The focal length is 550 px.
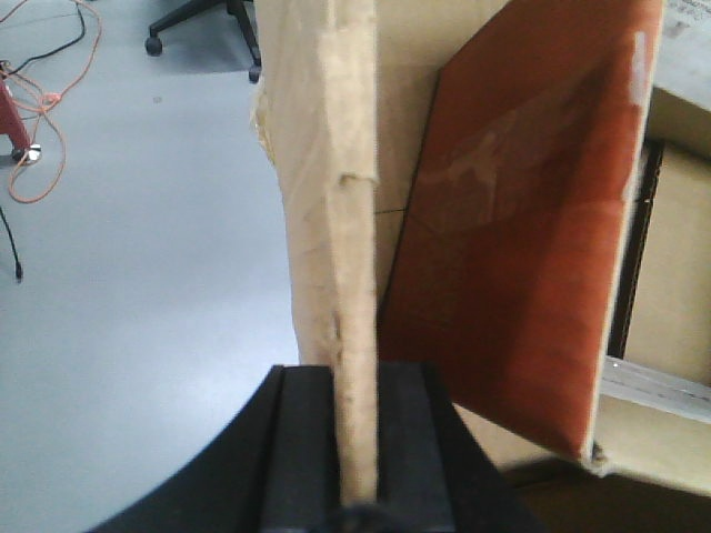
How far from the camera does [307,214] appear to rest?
12.1cm

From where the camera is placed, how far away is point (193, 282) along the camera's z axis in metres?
1.111

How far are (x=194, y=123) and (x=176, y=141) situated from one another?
0.065m

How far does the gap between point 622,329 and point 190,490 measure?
289 mm

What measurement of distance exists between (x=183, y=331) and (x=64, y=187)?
380 mm

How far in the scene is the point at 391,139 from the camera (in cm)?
30.9

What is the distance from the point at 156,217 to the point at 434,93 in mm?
916

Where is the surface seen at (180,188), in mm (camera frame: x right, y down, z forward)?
(-343, -115, 1164)

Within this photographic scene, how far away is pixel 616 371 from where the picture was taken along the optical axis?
0.916ft

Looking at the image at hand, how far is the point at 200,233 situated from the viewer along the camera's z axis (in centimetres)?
113.9

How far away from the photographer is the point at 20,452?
3.473 ft

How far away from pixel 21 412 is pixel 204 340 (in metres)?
0.389

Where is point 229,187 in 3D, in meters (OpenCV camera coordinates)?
(-0.255, -0.125, 1.234)

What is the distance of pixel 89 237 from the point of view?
1089 millimetres

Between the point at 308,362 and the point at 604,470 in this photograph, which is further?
the point at 604,470

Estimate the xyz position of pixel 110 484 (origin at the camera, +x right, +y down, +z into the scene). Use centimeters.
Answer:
(-41.9, 43.7, 99.9)

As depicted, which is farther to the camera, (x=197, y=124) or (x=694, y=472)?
(x=197, y=124)

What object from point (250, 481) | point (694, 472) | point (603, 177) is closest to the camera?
point (250, 481)

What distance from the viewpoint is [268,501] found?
79mm

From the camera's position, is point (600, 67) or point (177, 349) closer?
point (600, 67)

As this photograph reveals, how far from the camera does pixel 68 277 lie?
1.066 meters

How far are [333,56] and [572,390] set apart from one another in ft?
0.419

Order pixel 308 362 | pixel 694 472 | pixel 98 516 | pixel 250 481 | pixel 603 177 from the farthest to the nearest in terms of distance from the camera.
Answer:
1. pixel 98 516
2. pixel 694 472
3. pixel 603 177
4. pixel 308 362
5. pixel 250 481
